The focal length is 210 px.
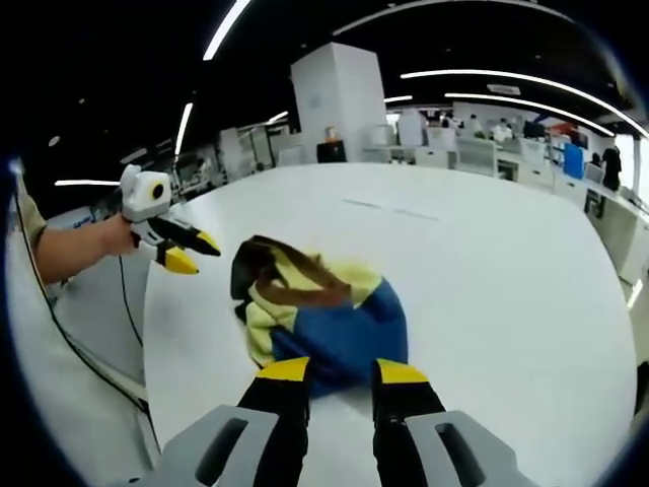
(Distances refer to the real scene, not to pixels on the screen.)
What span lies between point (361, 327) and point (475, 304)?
13.9cm

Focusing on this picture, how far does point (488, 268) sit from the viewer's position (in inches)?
9.81

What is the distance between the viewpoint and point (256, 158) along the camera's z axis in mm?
4844

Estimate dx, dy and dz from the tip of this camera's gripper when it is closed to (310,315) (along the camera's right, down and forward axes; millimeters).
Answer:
(-32, -9, 49)

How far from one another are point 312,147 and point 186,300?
3.45 metres

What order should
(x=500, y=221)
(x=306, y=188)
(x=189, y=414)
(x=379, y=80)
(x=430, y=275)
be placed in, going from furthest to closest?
1. (x=379, y=80)
2. (x=306, y=188)
3. (x=500, y=221)
4. (x=430, y=275)
5. (x=189, y=414)

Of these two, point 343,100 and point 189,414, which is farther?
point 343,100

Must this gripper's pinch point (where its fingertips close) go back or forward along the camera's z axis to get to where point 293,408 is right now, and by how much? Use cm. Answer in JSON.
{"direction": "back", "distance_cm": 6.4}

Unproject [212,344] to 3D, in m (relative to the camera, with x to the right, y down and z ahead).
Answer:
(-0.143, 0.099, 0.207)

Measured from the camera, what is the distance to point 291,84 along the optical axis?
3.09 metres

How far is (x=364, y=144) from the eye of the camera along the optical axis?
2.79 m

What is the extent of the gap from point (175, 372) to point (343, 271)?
0.769 ft

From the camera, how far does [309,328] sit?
16.7cm

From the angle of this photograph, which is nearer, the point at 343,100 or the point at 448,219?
the point at 448,219

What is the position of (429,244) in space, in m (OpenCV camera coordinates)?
(0.154, -0.025, 0.328)

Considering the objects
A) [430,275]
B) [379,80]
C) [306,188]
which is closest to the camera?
[430,275]

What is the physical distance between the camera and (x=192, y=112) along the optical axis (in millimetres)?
3263

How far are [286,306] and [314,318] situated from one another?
3.2 cm

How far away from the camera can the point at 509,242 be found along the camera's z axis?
0.29 metres

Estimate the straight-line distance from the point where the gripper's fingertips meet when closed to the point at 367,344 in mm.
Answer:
40

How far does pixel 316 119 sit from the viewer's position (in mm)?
2834

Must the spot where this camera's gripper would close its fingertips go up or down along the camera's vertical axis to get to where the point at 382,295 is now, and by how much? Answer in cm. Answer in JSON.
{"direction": "up", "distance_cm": 2.2}

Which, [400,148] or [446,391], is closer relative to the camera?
[446,391]

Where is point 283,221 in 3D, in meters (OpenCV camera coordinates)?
(-0.128, -0.094, 0.516)

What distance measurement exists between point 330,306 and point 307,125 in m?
3.67

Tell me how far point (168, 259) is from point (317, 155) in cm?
289.4

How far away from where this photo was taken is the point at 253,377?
168mm
